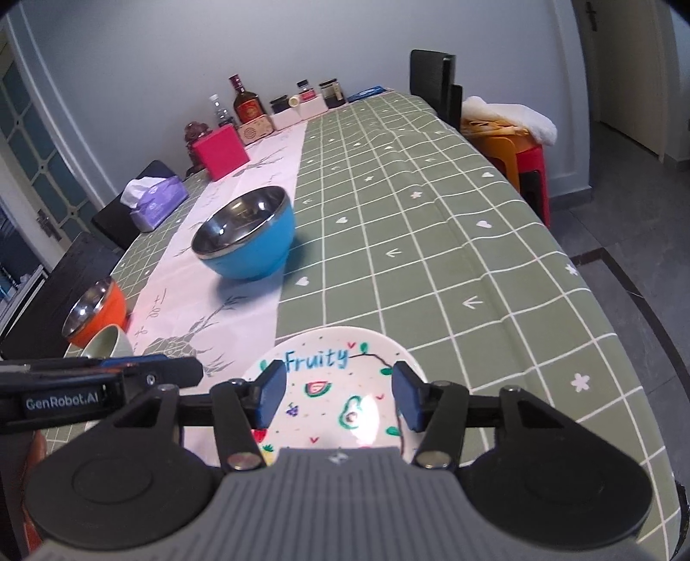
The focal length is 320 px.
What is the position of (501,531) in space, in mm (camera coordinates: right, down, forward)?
(25, 37, 35)

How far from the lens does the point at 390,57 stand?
35.22 inches

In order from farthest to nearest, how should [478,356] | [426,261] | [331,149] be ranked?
[331,149], [426,261], [478,356]

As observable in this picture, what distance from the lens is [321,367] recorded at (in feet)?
0.732

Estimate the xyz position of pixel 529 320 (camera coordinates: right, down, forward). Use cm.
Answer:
(13.8, 2.1, 20.6)

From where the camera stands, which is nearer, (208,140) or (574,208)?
(208,140)

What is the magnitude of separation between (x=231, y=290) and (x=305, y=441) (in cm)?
23.5

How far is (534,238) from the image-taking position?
258 mm

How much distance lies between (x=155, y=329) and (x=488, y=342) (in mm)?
390

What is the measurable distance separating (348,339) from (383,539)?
188 mm

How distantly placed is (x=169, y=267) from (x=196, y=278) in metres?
0.115

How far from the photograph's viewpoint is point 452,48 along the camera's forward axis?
2.824ft

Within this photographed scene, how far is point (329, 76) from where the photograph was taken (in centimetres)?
94.0

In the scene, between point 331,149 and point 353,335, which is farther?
point 331,149

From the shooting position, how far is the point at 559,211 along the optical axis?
127.2cm

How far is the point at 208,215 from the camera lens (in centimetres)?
61.2

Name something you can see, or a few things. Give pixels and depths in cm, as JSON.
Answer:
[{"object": "green checked cloth", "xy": [431, 242], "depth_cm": 30.7}, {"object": "white plate", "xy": [332, 389], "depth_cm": 20.8}]

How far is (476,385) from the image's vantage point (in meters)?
0.191
